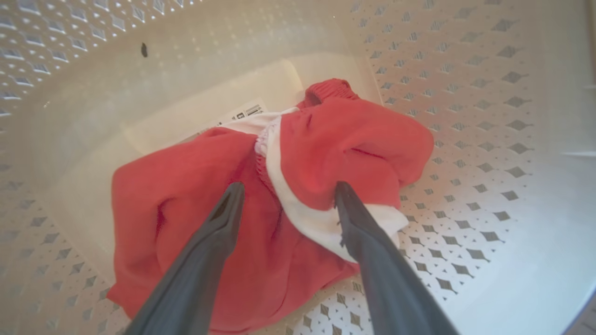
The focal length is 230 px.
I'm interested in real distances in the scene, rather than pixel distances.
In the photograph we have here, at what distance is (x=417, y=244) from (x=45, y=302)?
236mm

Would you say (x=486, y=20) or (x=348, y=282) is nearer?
(x=486, y=20)

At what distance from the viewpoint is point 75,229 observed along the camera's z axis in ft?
0.49

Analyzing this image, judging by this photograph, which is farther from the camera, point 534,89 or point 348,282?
point 348,282

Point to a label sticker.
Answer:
(247, 111)

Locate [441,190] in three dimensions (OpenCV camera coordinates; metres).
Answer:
(0.098, 0.020, 0.151)

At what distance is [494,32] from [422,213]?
113mm

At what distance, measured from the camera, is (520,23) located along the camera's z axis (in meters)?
0.09

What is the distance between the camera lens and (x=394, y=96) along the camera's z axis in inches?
6.19

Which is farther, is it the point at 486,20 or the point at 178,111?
the point at 178,111

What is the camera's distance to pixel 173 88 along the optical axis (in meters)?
0.16

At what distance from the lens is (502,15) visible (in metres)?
0.09

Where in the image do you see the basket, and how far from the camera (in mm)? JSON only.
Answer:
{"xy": [489, 117], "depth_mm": 114}

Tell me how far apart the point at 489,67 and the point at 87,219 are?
25.6 cm

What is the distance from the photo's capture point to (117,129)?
15.2 cm

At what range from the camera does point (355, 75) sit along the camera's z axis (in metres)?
0.17

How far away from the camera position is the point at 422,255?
0.476ft

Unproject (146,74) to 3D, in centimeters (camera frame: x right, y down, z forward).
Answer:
(-10.0, -5.8, 15.0)

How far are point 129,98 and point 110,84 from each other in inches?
0.49
